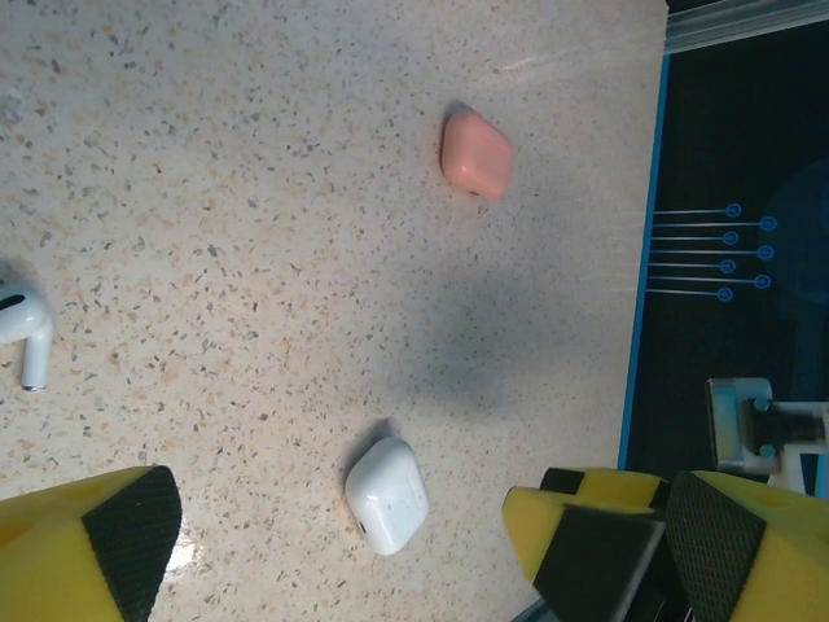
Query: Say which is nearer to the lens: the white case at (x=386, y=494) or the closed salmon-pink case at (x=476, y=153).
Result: The white case
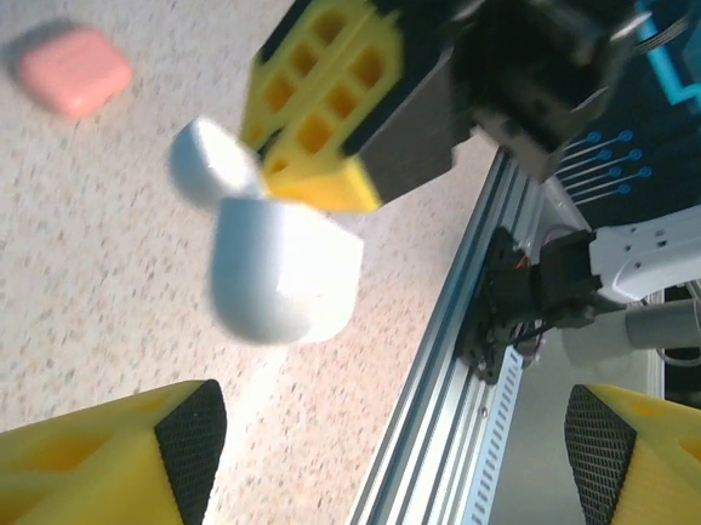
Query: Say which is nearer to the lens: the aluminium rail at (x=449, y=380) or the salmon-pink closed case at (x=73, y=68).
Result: The salmon-pink closed case
